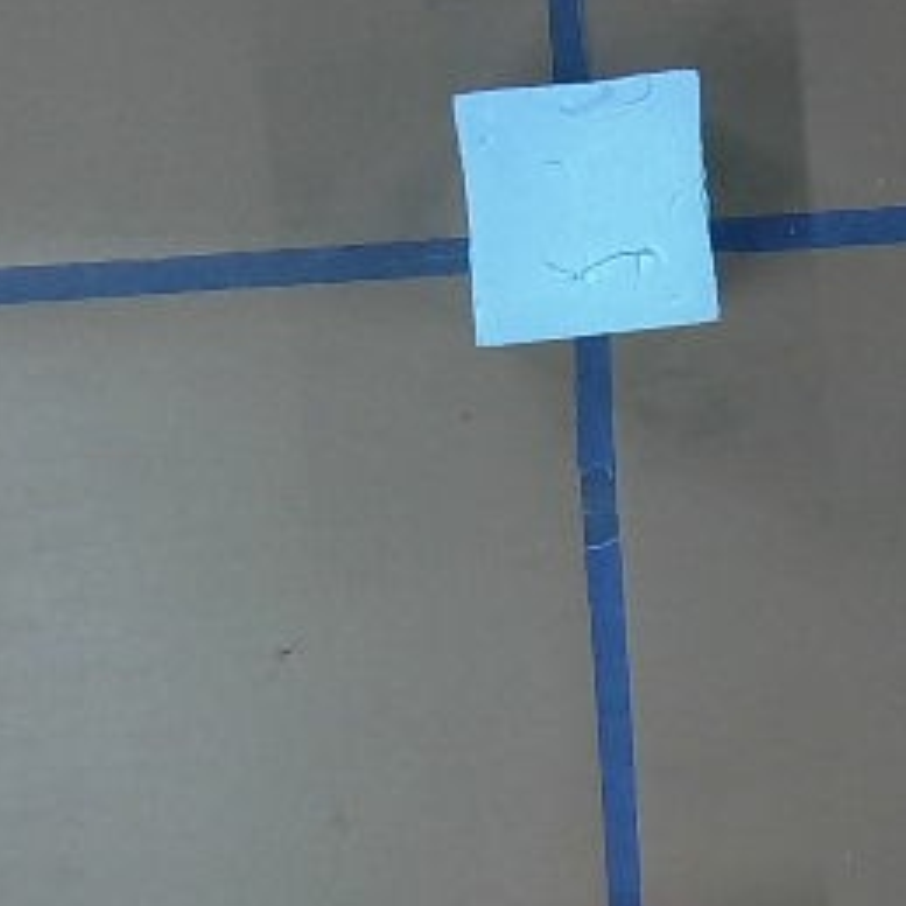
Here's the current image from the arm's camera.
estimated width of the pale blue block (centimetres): 6
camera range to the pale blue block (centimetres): 39
